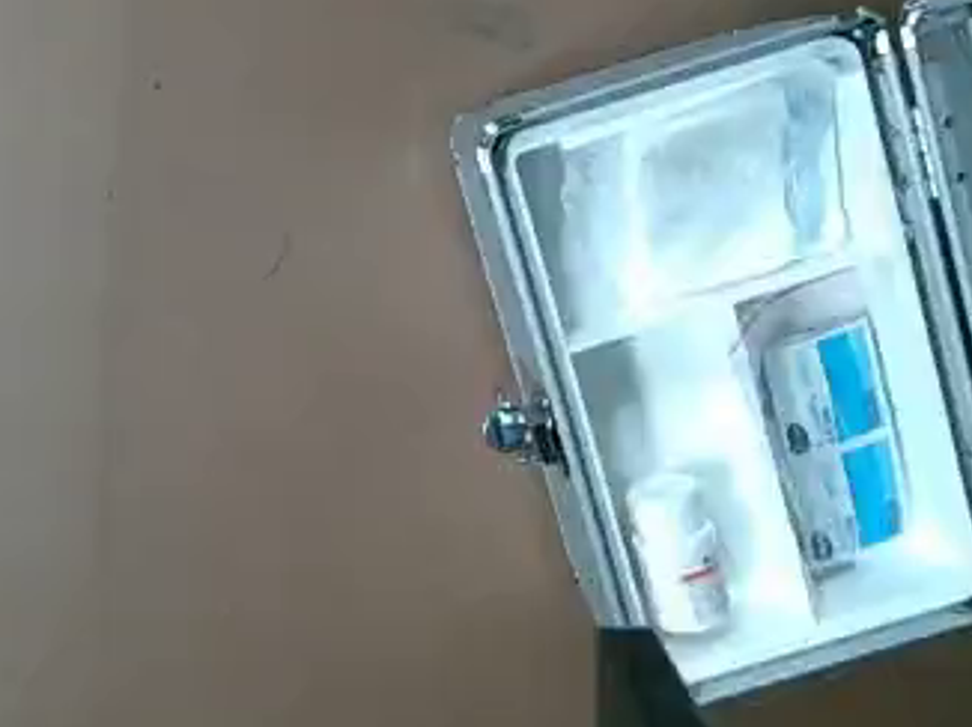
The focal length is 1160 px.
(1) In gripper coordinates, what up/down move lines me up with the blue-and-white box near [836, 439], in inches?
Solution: Move the gripper 2.6in down.
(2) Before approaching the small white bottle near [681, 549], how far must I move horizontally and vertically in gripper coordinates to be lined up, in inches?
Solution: The gripper should go 5.8in right and 4.2in down.
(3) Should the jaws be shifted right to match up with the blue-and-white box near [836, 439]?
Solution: Yes
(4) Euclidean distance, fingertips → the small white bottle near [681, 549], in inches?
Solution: Distance is 13.7in.
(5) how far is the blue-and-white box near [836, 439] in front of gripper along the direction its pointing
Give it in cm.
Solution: 31.6cm along the approach axis.
